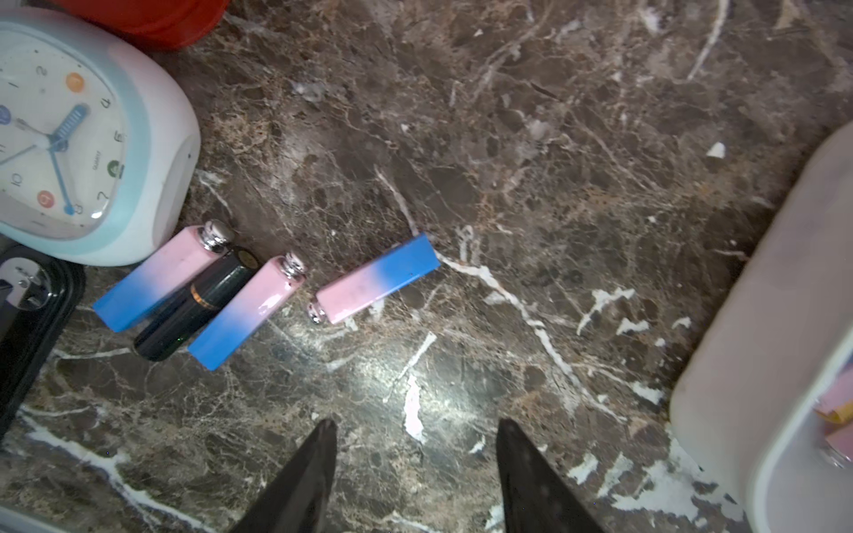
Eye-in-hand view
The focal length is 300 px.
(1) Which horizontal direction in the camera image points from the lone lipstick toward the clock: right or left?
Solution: left
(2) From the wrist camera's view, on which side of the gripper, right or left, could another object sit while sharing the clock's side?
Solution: left
